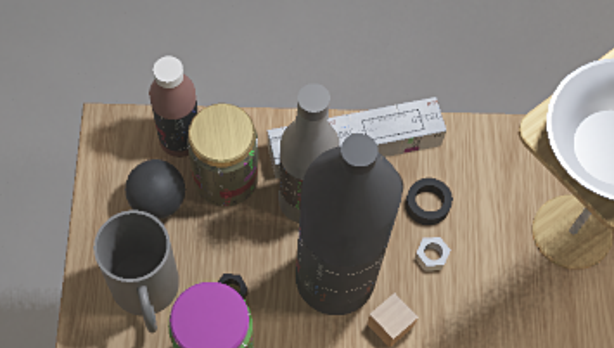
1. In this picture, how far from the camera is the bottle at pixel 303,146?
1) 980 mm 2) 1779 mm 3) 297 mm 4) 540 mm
1) 980 mm
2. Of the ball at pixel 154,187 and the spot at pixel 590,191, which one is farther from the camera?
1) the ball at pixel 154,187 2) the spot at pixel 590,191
1) the ball at pixel 154,187
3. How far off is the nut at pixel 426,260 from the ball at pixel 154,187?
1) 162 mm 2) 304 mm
2) 304 mm
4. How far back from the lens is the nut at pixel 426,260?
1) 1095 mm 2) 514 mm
1) 1095 mm
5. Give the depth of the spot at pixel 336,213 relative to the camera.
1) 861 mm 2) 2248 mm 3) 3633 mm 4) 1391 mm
1) 861 mm
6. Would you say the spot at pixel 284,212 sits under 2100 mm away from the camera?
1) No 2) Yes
2) Yes
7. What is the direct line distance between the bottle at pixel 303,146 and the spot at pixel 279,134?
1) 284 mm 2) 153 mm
2) 153 mm
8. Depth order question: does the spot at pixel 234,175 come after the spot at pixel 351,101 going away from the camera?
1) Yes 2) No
2) No
